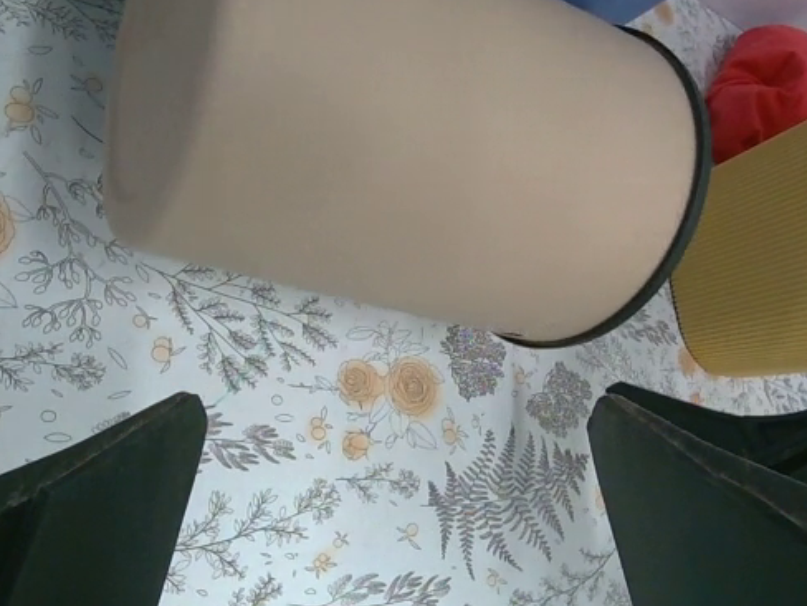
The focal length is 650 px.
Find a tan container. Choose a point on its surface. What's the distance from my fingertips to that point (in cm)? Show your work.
Where the fingertips would meet: at (394, 405), depth ≈ 14.9 cm
Tan container: at (358, 113), depth ≈ 21.2 cm
Ahead = object depth - fingertip depth = 21.2 - 14.9 = 6.3 cm
Right of the fingertips ≈ -1.4 cm
Down from the fingertips ≈ -8.8 cm
Total distance = sqrt(ahead^2 + right^2 + down^2) = sqrt(6.3^2 + (-1.4)^2 + (-8.8)^2) = 10.9 cm
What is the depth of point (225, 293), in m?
0.37
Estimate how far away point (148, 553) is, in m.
0.12
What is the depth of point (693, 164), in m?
0.29
